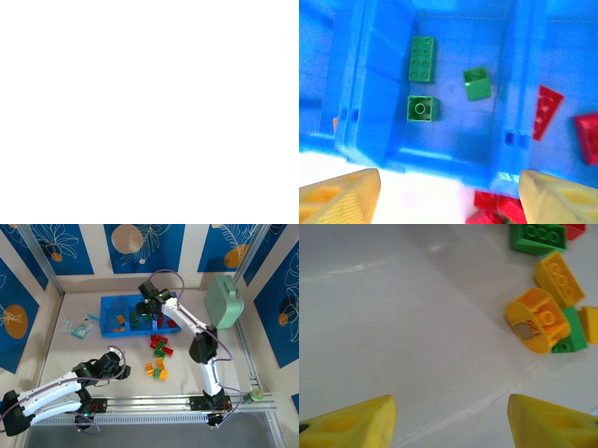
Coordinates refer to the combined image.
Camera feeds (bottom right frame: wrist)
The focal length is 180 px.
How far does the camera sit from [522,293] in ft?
0.717

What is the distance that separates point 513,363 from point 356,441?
17.8cm

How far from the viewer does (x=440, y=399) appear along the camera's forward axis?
178mm

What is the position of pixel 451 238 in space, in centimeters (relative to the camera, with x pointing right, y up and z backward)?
(0.3, 10.9, -20.4)

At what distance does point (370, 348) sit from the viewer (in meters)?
0.168

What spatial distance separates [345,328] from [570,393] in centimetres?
25.6

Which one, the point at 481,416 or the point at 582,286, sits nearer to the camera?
the point at 481,416

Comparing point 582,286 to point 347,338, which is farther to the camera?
point 582,286

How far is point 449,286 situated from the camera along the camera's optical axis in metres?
0.196

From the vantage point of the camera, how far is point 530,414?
0.227 feet

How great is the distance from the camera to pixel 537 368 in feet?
0.692

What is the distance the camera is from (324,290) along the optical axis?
0.164m

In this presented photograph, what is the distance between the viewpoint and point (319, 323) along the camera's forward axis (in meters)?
0.160

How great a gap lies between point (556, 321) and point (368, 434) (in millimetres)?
183

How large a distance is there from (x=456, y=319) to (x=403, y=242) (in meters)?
0.097

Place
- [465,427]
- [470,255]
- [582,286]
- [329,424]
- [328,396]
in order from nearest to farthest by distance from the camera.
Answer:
[329,424], [328,396], [465,427], [470,255], [582,286]

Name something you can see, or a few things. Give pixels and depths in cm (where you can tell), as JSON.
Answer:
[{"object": "yellow brick", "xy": [591, 323], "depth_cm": 20.0}, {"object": "green brick", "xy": [575, 335], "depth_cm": 19.2}, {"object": "red brick", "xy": [575, 230]}]

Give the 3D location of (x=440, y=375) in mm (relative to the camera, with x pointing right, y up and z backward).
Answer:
(-8, -39, -181)
